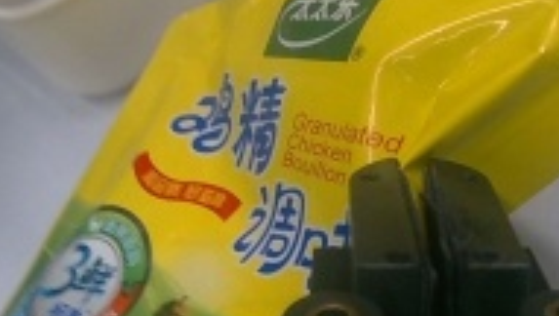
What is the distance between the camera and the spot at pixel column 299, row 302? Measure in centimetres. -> 7.3
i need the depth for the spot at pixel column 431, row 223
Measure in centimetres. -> 9.1
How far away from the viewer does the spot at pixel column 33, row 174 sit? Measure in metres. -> 0.231
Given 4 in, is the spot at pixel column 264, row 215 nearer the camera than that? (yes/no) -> no
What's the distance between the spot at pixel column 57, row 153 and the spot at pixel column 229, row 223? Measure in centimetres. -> 9.6
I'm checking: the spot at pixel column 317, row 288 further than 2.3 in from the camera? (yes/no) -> yes
